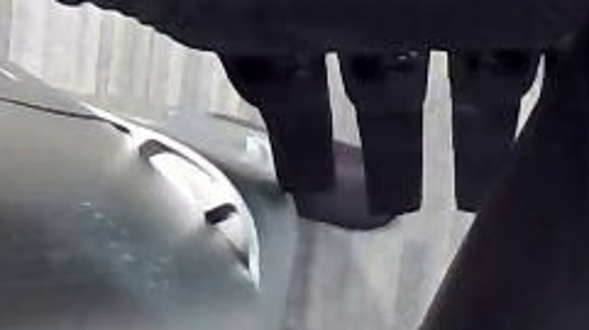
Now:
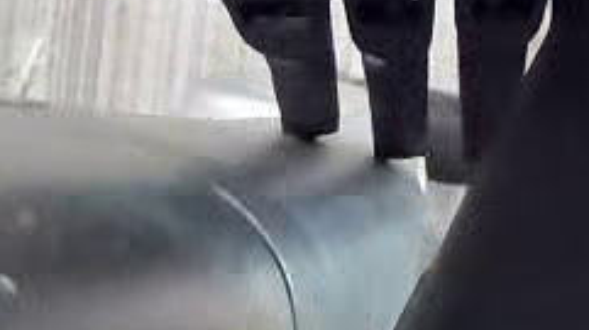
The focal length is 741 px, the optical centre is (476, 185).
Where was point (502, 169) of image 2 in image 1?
on the gripper
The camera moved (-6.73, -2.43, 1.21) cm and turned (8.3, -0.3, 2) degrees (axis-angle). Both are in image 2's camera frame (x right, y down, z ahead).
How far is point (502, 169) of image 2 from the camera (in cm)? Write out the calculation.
Match in image 1: it moves with the camera, so can't triangulate
Depth: about 6.3 cm
